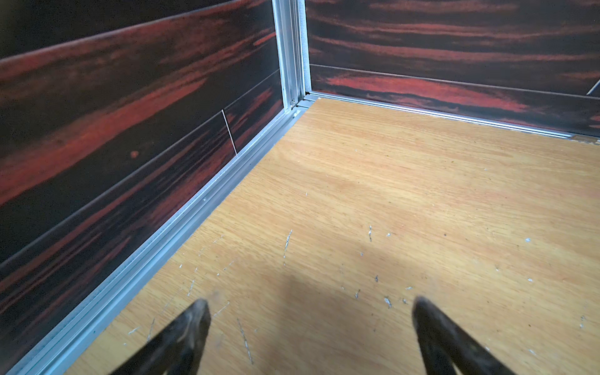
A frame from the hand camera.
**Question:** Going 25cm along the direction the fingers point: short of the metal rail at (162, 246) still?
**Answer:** no

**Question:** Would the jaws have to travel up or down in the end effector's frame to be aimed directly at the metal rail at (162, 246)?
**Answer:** down

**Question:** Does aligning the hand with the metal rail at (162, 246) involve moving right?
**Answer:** no

